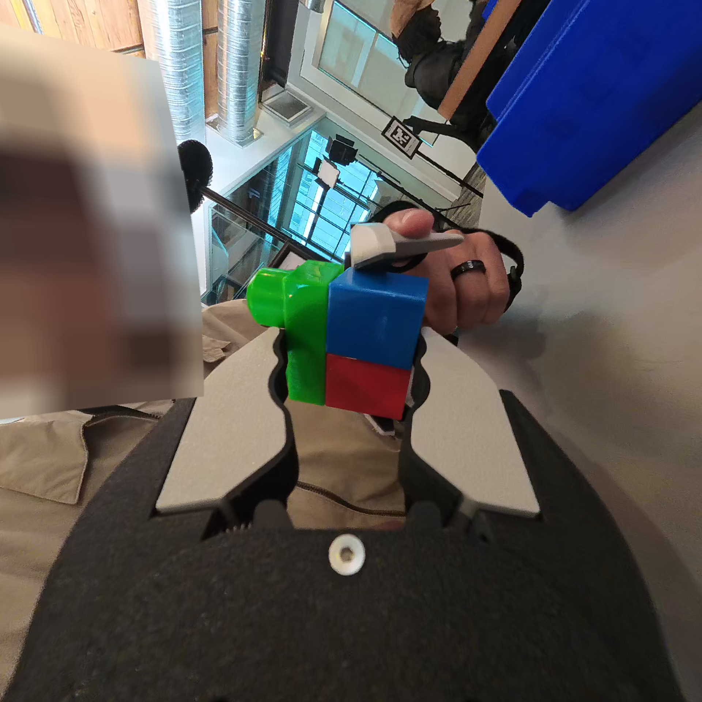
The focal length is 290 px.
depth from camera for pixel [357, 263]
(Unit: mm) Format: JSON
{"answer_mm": 126}
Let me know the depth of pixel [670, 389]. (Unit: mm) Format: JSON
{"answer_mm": 128}
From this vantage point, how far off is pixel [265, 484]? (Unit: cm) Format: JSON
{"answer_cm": 7}
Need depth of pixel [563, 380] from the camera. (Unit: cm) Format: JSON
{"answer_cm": 18}
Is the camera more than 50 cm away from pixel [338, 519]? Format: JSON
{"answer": false}
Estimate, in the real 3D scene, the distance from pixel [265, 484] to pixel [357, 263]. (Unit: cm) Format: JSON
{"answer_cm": 9}
